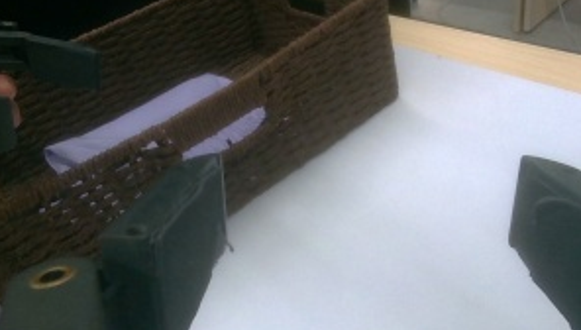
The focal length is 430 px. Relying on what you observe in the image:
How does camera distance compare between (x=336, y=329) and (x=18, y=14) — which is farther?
(x=18, y=14)

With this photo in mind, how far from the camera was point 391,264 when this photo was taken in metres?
0.30

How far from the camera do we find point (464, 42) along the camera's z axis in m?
0.53

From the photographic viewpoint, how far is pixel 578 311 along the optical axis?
0.07 metres

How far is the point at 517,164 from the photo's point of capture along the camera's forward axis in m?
0.33

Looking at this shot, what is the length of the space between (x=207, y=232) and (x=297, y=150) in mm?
308

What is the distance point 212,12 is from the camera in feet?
1.81

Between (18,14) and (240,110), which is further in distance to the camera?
(18,14)

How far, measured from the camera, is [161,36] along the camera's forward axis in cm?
53.1

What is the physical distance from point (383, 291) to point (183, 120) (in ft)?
0.61

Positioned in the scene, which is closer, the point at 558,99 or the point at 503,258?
the point at 503,258

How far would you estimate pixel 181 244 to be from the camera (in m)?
0.07

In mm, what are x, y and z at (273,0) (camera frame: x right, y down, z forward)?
(-20, -205, 529)

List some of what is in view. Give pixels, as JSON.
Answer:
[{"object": "folded lavender cloth", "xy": [146, 116]}]

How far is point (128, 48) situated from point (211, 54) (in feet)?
0.34

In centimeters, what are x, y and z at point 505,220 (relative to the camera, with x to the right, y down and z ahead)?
(15.7, 4.1, 29.8)

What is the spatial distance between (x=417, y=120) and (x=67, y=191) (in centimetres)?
29.9

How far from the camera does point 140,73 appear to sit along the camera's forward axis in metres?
0.54
